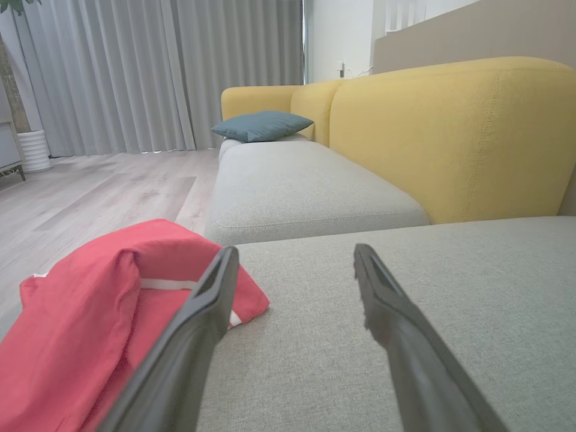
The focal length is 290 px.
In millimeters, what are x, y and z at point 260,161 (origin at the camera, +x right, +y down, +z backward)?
(-101, -204, -1112)

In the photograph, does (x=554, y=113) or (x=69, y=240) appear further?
(x=69, y=240)

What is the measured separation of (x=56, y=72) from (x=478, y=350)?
13.990 ft

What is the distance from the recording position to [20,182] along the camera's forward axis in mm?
2420

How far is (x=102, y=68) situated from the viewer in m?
3.209

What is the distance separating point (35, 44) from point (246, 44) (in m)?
2.178

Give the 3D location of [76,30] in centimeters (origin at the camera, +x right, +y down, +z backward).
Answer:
(-218.6, -192.5, -304.9)

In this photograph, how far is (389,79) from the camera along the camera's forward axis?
1041 mm

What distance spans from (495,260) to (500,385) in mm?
217

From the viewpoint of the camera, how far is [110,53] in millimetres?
3170

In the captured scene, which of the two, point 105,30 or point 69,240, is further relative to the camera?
point 105,30

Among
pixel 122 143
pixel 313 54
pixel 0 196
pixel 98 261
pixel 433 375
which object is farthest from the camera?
pixel 122 143

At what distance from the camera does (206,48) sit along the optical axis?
3326mm

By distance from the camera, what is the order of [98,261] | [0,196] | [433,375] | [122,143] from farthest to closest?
1. [122,143]
2. [0,196]
3. [98,261]
4. [433,375]

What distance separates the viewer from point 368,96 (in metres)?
1.159

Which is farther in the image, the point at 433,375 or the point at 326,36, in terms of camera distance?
the point at 326,36

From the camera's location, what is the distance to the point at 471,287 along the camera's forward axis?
33.7 cm

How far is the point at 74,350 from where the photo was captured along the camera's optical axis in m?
0.190

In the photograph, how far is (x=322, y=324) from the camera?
0.296m

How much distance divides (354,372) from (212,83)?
12.267 ft

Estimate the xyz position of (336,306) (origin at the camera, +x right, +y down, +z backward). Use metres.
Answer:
(0.054, 0.100, -0.318)

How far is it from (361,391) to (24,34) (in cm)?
436.6

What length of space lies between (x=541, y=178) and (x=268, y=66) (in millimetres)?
3374
